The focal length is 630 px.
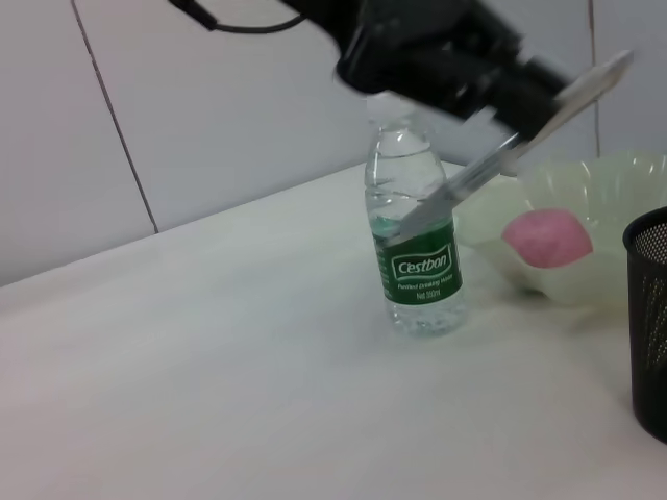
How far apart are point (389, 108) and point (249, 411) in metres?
0.222

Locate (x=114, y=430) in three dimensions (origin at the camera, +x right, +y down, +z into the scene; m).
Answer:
(-0.157, 0.124, 0.441)

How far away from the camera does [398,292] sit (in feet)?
1.491

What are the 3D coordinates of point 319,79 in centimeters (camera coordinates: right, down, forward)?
(-3.0, -24.2, 89.0)

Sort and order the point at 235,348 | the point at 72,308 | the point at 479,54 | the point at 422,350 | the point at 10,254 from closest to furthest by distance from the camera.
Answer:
the point at 479,54 → the point at 422,350 → the point at 235,348 → the point at 72,308 → the point at 10,254

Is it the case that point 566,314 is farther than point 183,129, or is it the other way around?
point 183,129

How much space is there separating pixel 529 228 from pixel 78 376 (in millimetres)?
377

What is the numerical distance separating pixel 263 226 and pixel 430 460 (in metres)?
0.472

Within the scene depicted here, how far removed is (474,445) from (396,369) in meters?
0.094

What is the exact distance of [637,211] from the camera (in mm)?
549

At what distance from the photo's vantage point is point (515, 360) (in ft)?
1.378

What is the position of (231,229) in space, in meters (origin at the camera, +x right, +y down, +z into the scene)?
(-0.136, -0.027, 0.791)

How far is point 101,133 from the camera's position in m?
0.786

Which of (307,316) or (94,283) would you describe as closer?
(307,316)

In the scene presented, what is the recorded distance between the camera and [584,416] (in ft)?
1.180

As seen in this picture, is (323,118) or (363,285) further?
(323,118)

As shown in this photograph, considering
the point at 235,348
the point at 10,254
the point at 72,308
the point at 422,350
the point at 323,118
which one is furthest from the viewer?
the point at 323,118

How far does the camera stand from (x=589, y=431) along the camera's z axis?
1.141 ft

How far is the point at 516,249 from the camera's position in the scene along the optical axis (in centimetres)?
46.6

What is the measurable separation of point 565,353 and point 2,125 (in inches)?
26.08

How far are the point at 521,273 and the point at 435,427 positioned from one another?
0.138 meters

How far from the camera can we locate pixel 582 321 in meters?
0.447

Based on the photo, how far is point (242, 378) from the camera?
0.468m
